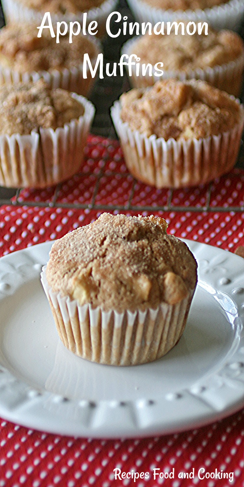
> What is the direct line distance between the white paper muffin liner located at (117,330) and the apple cinnamon muffin located at (120,289) (centimetres)?
2.0 cm
> What's the minimum gripper opening that fits around the apple cinnamon muffin located at (120,289) (centimetres)?
7.0 cm
> What distance separates the white paper muffin liner located at (117,330) from the camera (centimetres)?
38.2 cm
